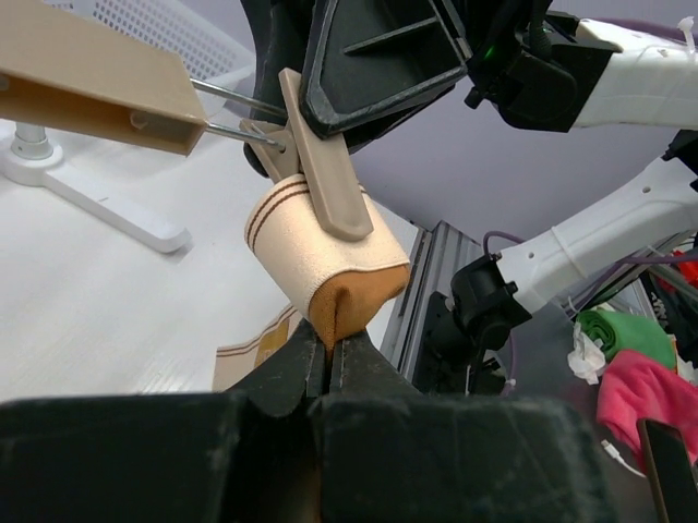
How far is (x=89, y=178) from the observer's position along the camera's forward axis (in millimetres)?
471

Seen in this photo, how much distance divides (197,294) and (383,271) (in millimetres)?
380

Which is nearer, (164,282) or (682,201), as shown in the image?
(682,201)

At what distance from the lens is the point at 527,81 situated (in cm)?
25.2

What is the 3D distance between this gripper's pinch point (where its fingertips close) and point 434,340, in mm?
418

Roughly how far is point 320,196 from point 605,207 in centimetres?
39.6

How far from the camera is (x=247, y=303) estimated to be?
480 mm

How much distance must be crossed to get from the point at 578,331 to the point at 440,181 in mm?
351

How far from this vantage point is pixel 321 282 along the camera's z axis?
0.343ft

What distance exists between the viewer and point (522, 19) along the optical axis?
246 mm

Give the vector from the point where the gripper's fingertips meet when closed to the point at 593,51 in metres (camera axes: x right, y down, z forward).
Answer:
(0.153, -0.148, 0.108)

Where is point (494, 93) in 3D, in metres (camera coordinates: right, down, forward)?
(0.087, -0.107, 0.260)

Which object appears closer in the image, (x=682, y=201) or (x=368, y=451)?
(x=368, y=451)

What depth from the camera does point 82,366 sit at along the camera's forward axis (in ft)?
1.18

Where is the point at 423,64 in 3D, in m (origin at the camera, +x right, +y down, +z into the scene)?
(0.028, -0.081, 0.169)

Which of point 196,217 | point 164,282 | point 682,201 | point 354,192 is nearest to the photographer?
point 354,192

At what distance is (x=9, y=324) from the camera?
35.3 centimetres

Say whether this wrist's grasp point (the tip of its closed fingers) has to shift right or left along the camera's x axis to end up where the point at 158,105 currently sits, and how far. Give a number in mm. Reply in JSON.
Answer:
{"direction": "left", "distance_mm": 37}

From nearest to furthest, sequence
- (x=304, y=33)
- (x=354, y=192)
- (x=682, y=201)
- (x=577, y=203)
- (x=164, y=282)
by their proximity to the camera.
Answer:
(x=354, y=192) → (x=304, y=33) → (x=682, y=201) → (x=164, y=282) → (x=577, y=203)

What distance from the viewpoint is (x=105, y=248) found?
44.1cm

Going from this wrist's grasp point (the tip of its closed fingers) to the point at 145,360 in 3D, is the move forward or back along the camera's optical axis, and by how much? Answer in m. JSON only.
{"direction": "forward", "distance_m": 0.237}

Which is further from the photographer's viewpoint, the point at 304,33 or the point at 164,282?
the point at 164,282

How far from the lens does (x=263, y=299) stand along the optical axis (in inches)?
19.48

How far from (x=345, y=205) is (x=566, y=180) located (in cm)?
67.8

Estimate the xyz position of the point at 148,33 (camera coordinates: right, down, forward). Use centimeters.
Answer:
(-32.9, -38.0, 68.4)

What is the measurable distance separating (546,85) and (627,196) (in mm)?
208

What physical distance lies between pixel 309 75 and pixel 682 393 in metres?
0.73
